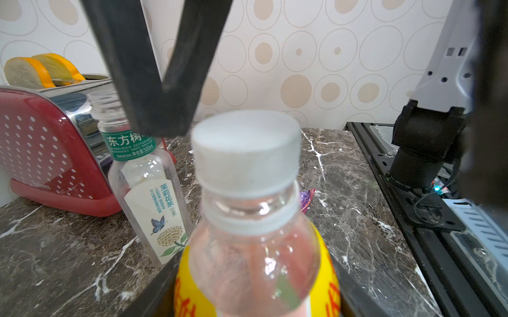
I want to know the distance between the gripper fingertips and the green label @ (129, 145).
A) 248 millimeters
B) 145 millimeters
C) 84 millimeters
B
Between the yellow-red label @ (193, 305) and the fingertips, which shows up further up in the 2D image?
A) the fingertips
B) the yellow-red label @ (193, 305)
A
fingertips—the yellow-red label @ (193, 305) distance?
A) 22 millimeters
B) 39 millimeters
B
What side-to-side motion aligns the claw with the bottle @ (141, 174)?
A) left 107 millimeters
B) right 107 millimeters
A
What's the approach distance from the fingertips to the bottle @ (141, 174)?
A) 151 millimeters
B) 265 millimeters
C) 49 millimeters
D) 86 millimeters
D
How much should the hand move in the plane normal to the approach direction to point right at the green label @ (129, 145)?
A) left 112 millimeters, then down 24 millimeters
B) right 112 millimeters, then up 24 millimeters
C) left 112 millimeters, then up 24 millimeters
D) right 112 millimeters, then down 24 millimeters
C
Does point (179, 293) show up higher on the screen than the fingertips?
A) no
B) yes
A
